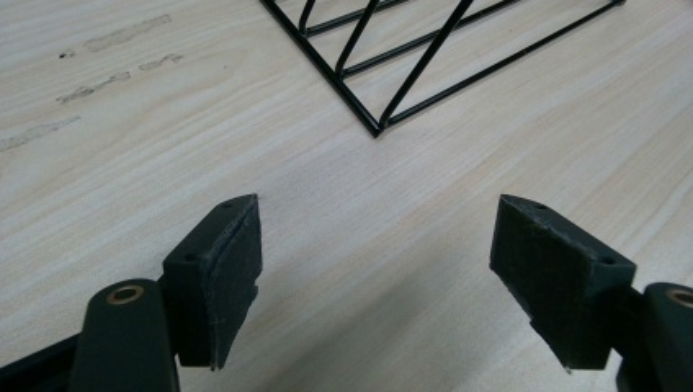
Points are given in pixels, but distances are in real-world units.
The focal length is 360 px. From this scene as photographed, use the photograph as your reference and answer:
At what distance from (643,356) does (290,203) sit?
10.9cm

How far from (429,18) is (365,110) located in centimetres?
7.8

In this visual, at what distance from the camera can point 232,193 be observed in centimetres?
13.7

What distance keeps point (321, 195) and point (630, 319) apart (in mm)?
101

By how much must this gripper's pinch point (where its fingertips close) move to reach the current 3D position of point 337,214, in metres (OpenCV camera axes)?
(-0.013, 0.000, 0.024)

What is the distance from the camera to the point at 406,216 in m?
0.14

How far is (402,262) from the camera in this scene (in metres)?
0.13

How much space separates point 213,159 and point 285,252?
0.159 feet

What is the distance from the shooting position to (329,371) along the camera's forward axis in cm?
11.5

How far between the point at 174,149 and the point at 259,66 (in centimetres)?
5.5

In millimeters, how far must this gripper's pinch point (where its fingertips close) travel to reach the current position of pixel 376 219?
25

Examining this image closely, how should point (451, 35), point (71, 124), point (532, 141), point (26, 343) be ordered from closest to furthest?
point (26, 343) → point (71, 124) → point (532, 141) → point (451, 35)

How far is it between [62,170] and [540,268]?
16.2cm

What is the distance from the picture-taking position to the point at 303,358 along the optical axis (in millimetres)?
115

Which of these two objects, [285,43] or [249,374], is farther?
[285,43]

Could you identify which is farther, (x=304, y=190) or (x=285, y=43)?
(x=285, y=43)

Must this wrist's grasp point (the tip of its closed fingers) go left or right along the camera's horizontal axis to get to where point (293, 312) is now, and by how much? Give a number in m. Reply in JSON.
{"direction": "left", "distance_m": 0.028}

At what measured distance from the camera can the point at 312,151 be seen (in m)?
0.15

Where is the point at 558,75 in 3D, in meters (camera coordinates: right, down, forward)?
(0.110, -0.063, 0.184)

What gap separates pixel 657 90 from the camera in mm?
187

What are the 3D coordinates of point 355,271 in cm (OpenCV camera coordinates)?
(0.3, 2.8, 12.9)

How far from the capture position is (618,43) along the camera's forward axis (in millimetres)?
200

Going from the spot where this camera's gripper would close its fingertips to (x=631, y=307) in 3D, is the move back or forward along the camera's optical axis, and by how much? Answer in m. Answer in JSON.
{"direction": "back", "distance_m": 0.048}

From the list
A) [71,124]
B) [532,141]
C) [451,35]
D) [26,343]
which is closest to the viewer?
[26,343]

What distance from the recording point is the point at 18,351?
4.23 inches

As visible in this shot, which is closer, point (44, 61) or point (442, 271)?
point (442, 271)

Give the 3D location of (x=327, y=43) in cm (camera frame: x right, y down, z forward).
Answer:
(-1.0, -7.6, 17.6)
